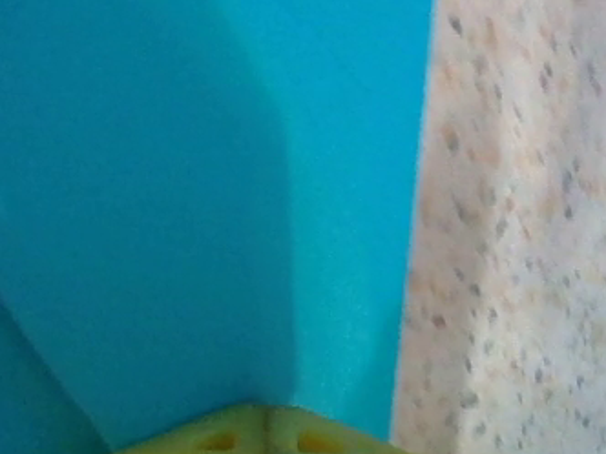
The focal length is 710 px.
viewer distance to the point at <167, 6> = 6.9cm
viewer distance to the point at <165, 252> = 7.9cm
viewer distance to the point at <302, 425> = 8.5cm
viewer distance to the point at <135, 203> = 7.5cm
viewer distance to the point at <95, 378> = 7.9cm
